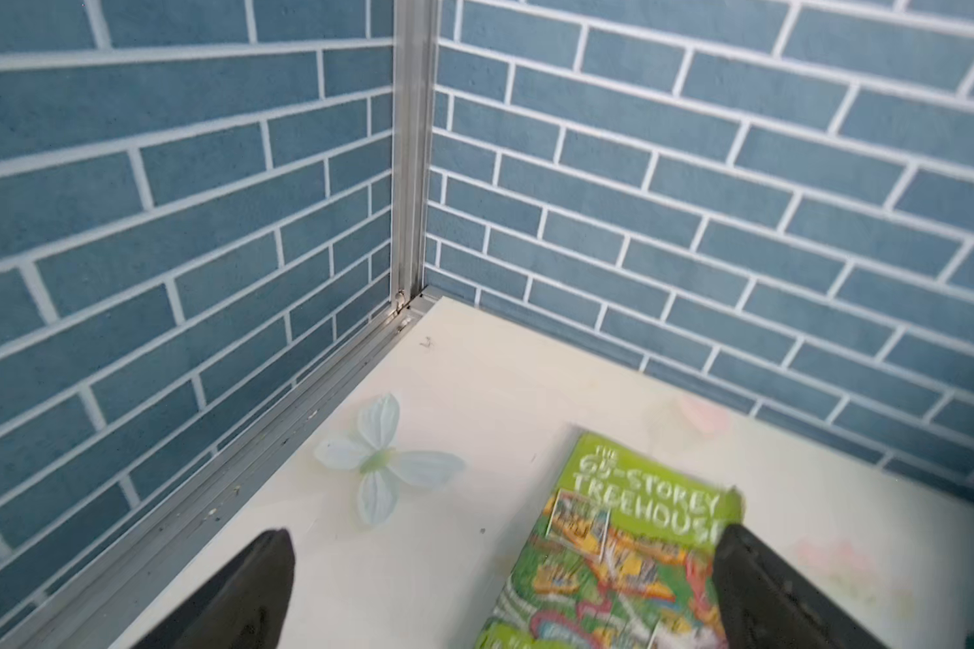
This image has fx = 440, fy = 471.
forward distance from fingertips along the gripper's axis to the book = 101 millimeters
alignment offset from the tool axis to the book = Right 67 millimeters; down 186 millimeters
